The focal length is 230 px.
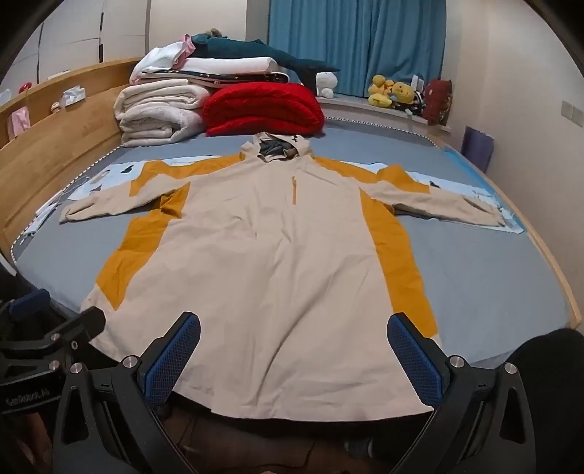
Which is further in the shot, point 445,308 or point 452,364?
point 445,308

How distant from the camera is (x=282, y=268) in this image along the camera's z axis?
1.138 ft

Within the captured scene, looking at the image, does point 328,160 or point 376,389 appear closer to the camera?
point 376,389

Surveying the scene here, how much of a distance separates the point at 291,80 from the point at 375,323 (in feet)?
4.144

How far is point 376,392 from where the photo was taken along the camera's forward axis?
8.92 inches

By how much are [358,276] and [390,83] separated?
157.5cm

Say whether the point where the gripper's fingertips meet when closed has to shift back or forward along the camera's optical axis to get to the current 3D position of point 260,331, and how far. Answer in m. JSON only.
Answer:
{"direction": "forward", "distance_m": 0.147}

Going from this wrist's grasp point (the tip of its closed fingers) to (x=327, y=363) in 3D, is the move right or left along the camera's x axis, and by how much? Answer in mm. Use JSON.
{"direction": "right", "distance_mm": 43}

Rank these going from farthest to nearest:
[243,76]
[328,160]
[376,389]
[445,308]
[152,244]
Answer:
[243,76] > [328,160] > [152,244] > [445,308] > [376,389]

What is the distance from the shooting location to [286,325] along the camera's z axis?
0.938ft

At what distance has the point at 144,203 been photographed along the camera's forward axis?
488mm

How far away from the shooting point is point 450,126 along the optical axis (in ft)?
3.737

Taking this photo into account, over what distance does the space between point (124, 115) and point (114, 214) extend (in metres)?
0.852

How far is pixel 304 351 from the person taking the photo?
267 millimetres

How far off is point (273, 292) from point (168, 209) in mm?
348

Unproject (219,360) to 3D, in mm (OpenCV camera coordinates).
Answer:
(-92, 143, 250)

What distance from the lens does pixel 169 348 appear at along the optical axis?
77mm

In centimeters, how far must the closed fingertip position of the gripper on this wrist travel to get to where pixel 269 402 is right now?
18.1

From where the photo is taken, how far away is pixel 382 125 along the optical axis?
4.176ft

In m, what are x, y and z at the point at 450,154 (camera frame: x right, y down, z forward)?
(0.904, -0.528, 0.970)

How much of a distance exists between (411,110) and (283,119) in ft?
3.402

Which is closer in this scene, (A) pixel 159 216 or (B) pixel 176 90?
(A) pixel 159 216

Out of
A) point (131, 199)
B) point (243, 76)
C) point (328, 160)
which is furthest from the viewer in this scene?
point (243, 76)

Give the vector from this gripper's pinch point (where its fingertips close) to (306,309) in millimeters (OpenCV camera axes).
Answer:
(19, 50, 177)

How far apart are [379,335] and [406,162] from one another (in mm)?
802

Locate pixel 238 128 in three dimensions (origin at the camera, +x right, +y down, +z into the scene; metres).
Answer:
(-0.252, -0.549, 0.921)

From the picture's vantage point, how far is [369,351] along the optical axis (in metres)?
0.266
